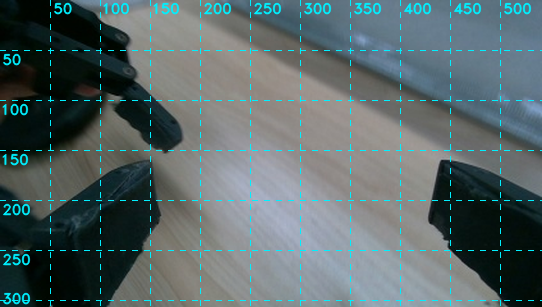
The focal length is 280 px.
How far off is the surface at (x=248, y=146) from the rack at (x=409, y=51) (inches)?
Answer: 7.6
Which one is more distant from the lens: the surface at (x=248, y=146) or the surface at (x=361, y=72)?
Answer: surface at (x=361, y=72)
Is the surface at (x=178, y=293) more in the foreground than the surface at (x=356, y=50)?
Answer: yes
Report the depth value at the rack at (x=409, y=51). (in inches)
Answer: 11.0
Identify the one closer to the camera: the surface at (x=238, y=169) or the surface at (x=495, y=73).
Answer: surface at (x=238, y=169)
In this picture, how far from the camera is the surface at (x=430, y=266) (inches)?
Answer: 6.5
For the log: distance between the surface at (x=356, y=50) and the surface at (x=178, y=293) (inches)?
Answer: 10.4
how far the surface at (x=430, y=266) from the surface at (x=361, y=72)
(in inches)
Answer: 7.2
